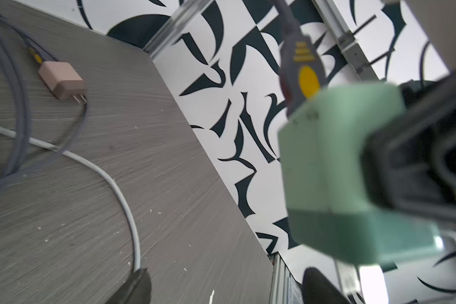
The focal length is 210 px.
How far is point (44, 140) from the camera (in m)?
0.26
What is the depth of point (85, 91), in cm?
33.3
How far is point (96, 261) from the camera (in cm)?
24.6
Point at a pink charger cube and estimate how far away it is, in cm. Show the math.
Pixel: (62, 80)
Edges: (51, 92), (75, 71)
Size in the image = √((75 - 51)² + (92 - 71)²) = 32 px
Real size ≈ 4.6 cm
Depth = focal length · real size / size in the image = 210 · 4.6 / 32 = 30.2 cm
